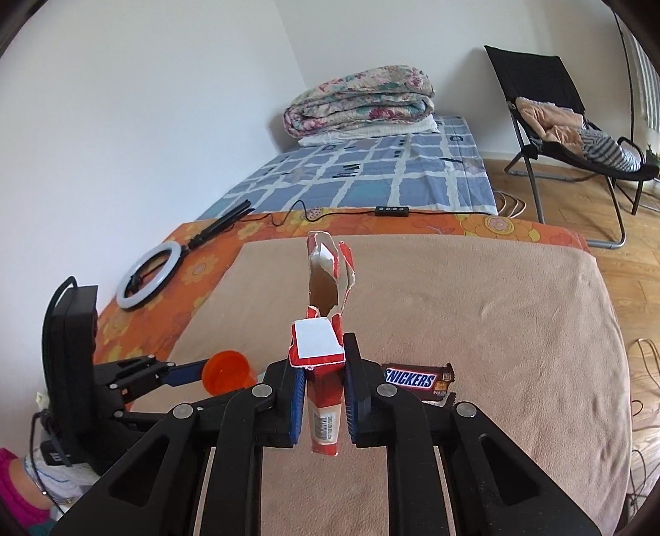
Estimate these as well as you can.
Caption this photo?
A gripper holds a torn red and white carton over a beige cloth in a bedroom.

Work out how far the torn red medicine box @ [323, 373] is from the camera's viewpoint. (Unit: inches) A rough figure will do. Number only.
4

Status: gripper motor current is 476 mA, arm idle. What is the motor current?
The gripper motor current is 476 mA.

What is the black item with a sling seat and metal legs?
It is a folding chair with clothes on it.

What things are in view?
Gripper, torn carton, Snickers, orange cup-like object, ring light, bedding, chair, clothes, cables

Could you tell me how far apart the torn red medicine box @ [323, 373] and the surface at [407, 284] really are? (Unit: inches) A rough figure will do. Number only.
11

